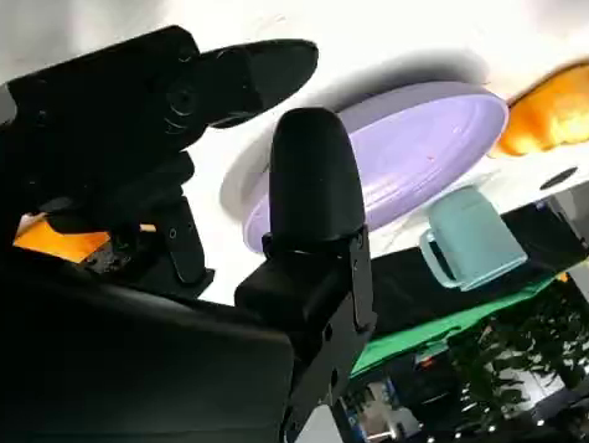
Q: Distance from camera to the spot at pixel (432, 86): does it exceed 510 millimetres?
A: No.
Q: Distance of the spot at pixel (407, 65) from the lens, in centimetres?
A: 25.8 centimetres.
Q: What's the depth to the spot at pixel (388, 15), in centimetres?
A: 21.4 centimetres.
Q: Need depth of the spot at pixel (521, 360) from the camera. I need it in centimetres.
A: 396.9 centimetres.
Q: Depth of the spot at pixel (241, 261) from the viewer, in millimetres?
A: 434 millimetres.
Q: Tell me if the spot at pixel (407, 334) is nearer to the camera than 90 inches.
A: Yes.
